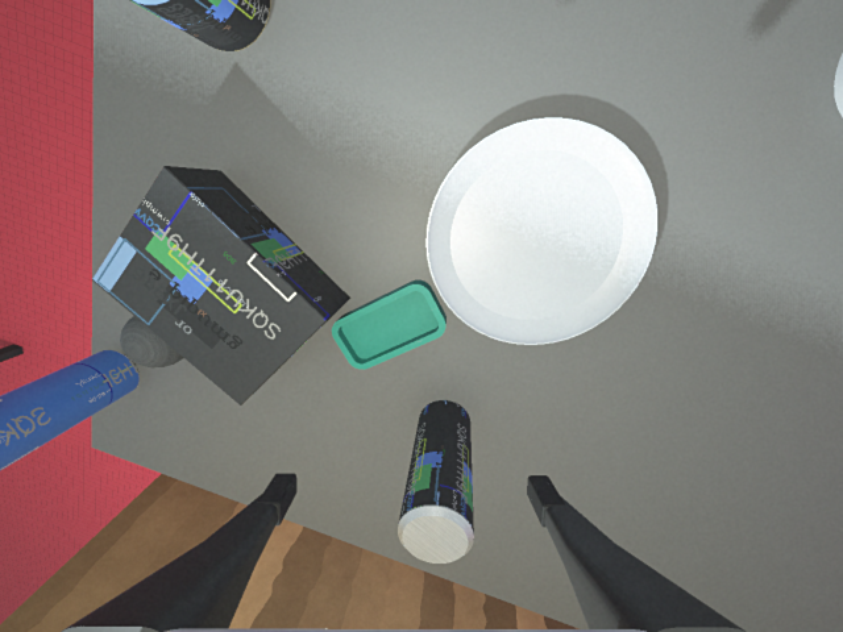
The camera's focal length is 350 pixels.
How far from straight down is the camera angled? 21 deg
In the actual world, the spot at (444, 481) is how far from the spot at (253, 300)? 7.8in
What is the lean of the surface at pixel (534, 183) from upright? 90 deg
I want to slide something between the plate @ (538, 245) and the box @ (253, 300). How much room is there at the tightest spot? 3.2in
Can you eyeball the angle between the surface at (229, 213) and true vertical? 0 deg
